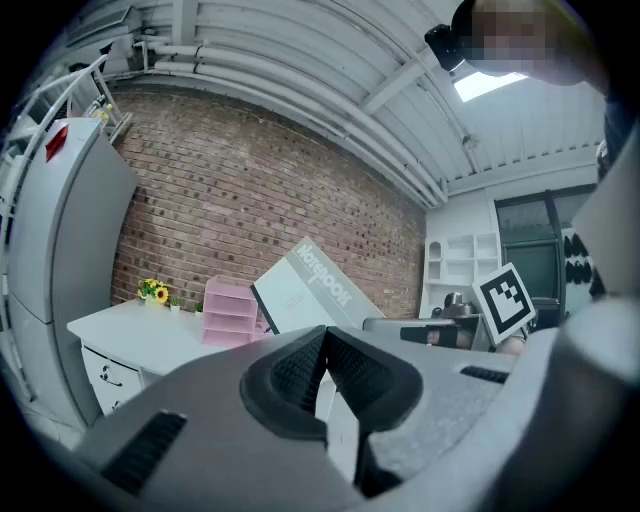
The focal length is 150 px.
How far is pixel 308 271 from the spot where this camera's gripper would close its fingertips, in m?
0.123

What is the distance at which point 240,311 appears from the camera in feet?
1.957

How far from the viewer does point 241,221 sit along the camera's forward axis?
95.2 centimetres

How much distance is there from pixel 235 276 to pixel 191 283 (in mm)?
292

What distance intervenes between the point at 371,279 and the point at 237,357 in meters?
1.587

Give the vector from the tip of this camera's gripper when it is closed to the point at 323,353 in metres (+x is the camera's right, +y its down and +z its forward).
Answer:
(-0.007, 0.019, -0.012)

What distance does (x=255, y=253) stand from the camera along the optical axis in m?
0.990

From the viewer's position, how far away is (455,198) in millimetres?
1870

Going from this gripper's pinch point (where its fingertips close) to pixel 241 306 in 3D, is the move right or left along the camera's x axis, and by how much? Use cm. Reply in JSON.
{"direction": "left", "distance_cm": 36.7}

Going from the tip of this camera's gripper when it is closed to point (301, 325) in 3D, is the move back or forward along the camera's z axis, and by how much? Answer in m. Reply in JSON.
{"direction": "forward", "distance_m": 0.084}

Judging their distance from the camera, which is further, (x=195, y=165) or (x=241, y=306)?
(x=195, y=165)

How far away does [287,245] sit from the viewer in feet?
3.639

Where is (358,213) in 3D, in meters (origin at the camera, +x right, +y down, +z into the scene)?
(0.373, -0.409, 1.491)

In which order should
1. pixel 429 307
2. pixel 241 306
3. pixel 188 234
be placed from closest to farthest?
pixel 241 306, pixel 188 234, pixel 429 307

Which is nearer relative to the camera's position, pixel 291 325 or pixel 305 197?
pixel 291 325

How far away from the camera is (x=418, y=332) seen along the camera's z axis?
13.2 centimetres

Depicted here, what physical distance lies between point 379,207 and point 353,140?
79.8 cm

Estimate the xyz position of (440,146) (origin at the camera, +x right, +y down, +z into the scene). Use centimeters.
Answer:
(154.0, -139.4, 141.2)

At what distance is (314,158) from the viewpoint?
1.271 metres

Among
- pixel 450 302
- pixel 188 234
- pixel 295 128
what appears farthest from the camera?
pixel 295 128

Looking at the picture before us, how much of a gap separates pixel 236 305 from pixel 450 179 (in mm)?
3175

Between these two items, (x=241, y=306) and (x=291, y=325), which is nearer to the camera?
(x=291, y=325)

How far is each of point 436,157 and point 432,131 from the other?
0.467m

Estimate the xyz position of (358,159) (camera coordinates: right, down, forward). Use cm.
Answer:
(42.5, -109.6, 156.8)

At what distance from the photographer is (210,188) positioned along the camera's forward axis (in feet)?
2.776

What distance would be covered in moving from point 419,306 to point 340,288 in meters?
2.528

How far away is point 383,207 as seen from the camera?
1.717 m
